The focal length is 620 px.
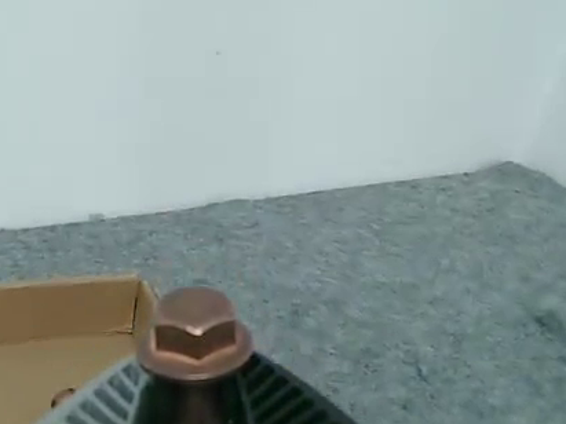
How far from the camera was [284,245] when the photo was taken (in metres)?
0.442

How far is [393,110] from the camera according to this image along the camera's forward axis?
579 millimetres

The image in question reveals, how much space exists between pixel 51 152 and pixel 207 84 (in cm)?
12.4

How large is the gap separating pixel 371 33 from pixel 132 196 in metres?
0.232

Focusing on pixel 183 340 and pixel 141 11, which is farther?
pixel 141 11

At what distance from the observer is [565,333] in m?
0.414

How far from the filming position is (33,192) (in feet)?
1.460

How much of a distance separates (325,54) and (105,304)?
0.915ft

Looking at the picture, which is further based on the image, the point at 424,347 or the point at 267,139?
the point at 267,139

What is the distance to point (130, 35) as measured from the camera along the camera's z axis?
1.371ft

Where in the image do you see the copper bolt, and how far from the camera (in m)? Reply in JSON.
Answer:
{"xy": [198, 337], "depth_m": 0.104}

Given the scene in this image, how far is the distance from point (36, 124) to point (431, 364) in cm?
30.0

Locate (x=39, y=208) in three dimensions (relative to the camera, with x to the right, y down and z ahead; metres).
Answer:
(-0.181, -0.003, 0.455)

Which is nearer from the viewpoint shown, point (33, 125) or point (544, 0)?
point (33, 125)

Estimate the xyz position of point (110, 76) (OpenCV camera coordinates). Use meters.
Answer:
(-0.118, -0.092, 0.426)

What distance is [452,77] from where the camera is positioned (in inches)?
23.26

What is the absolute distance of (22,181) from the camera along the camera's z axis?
43.5 centimetres

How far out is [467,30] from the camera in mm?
565
